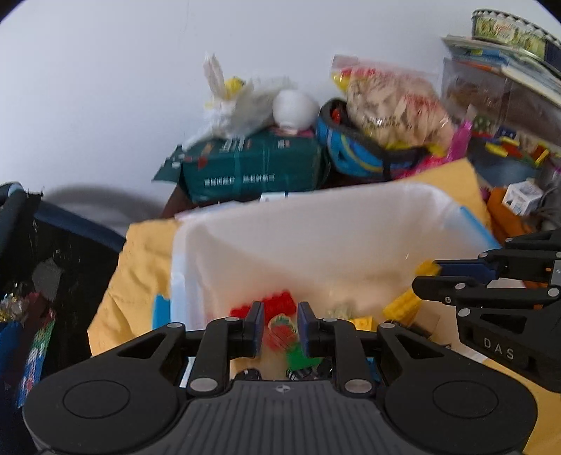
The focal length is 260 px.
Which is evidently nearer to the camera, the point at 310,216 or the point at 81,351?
the point at 310,216

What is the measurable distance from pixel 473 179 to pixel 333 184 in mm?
261

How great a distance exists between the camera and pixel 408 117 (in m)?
0.38

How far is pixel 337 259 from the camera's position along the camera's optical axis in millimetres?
277

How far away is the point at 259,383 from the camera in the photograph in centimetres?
6.1

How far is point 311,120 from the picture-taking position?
1.523 ft

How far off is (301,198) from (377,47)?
0.49 metres

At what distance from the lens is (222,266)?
23.3cm

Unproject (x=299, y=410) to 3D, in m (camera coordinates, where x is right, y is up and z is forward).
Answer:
(0.005, -0.038, 0.052)

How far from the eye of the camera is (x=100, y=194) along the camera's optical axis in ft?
2.17

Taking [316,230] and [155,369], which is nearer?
[155,369]

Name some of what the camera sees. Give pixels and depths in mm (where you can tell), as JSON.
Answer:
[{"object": "snack bag", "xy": [393, 105], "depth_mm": 388}, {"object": "dark green box", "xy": [252, 168], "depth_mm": 438}, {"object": "black mesh basket", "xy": [53, 266]}, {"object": "translucent white bin", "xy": [316, 224], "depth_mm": 235}, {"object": "blue helmet", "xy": [354, 154], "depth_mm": 427}]

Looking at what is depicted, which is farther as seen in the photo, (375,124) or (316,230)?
(375,124)

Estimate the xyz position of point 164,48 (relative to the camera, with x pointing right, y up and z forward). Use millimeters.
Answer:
(-252, 437, 406)

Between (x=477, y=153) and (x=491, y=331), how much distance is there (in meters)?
0.52

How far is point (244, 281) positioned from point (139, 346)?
0.18 m

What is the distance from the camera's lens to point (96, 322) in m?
0.25

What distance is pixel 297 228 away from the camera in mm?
233
